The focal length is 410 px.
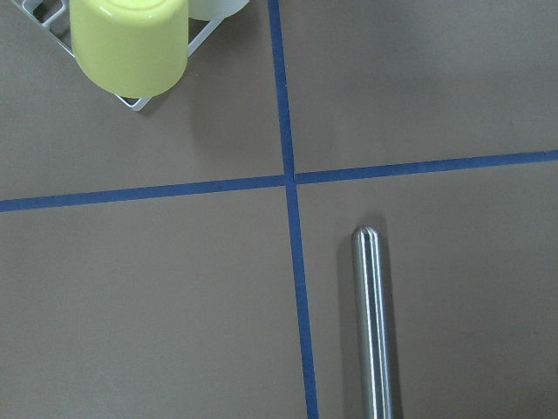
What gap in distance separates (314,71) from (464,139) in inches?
5.85

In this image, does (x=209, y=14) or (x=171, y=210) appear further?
(x=171, y=210)

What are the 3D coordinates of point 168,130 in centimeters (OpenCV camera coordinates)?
(-9.8, -7.2, 35.8)

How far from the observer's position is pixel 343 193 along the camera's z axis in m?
0.362

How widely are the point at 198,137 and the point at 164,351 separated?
190 millimetres

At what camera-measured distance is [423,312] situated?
362mm

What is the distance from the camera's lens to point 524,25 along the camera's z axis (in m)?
0.370

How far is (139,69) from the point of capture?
24.8 cm

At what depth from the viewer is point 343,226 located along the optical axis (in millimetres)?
361

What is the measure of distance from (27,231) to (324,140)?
0.272 meters

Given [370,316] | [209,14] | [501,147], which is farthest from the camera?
[501,147]

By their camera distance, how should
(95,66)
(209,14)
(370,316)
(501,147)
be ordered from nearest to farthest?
(95,66)
(209,14)
(370,316)
(501,147)

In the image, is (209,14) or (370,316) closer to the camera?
(209,14)

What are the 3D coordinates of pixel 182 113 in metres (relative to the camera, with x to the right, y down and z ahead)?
(-0.086, -0.087, 0.359)

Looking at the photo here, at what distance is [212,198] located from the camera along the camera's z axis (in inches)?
14.10

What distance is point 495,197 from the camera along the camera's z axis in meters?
0.366

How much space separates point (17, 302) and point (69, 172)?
12.2cm

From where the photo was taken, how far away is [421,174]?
364mm

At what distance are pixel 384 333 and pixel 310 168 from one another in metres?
0.156

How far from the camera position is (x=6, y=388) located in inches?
13.75

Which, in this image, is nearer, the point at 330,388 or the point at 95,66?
the point at 95,66

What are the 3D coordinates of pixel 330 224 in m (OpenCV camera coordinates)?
(0.045, 0.011, 0.361)

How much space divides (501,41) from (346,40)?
143mm
